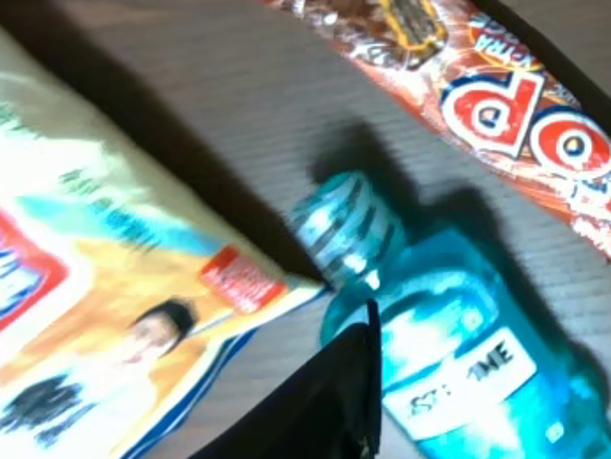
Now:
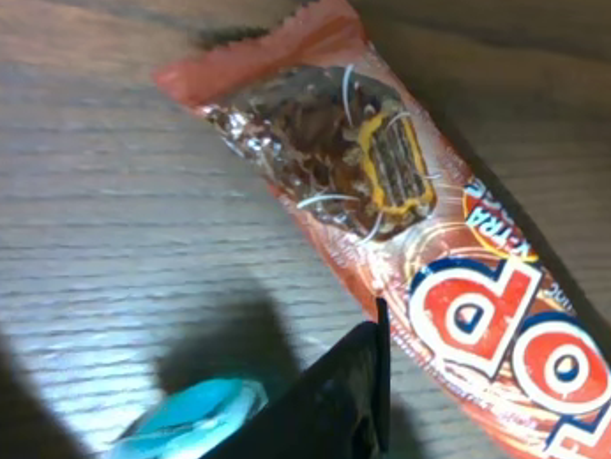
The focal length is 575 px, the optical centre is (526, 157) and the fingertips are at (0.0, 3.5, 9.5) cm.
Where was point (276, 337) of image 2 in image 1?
[374, 147]
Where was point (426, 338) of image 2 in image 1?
[462, 135]
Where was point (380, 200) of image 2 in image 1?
[404, 42]
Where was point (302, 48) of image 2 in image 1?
out of view
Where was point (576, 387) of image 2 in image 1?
[584, 159]
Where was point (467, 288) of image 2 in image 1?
[484, 96]
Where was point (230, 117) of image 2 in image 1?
[294, 4]
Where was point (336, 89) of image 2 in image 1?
out of view
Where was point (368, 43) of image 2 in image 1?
out of view
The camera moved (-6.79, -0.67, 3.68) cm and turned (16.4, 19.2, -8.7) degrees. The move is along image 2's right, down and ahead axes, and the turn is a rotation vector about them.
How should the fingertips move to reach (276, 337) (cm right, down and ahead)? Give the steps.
Match in image 1: (374, 147)
Lens distortion: small
Corrected for the turn = (374, 147) rotated by (-16.4, -19.2, 8.7) degrees = (118, 284)
Shift in x = 118 - 276 = -158 px
Pixels from centre = 118 - 526 = -408 px
Depth = (focal length * move right - pixels from centre * move ahead) / shift = (575 * (-6.79) - (-408) * 3.68) / (-158) = (-3904.25 - (-1501.44)) / (-158) = -2402.81 / (-158) = 15.2 cm
Right of the camera = (x - centre x) * depth / focal length = (276 - 526) * 15.2 / 575 = -6.6 cm
Down from the camera = (y - centre y) * depth / focal length = (337 - 157) * 15.2 / 575 = 4.8 cm
Offset = (right, down, depth) - fingertips = (-6.6, 4.8, 15.2) - (0.0, 3.5, 9.5) = (-6.6, 1.3, 5.7) cm
Would the fingertips close on that exact spot? no
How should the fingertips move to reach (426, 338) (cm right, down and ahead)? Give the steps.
Match in image 1: (462, 135)
Lens distortion: small
Corrected for the turn = (462, 135) rotated by (-16.4, -19.2, 8.7) degrees = (236, 283)
Shift in x = 236 - 426 = -190 px
Pixels from centre = 236 - 526 = -290 px
Depth = (focal length * move right - pixels from centre * move ahead) / shift = (575 * (-6.79) - (-290) * 3.68) / (-190) = (-3904.25 - (-1067.2)) / (-190) = -2837.05 / (-190) = 14.9 cm
Right of the camera = (x - centre x) * depth / focal length = (426 - 526) * 14.9 / 575 = -2.6 cm
Down from the camera = (y - centre y) * depth / focal length = (338 - 157) * 14.9 / 575 = 4.7 cm
Offset = (right, down, depth) - fingertips = (-2.6, 4.7, 14.9) - (0.0, 3.5, 9.5) = (-2.6, 1.2, 5.4) cm
Would the fingertips close on that exact spot? no
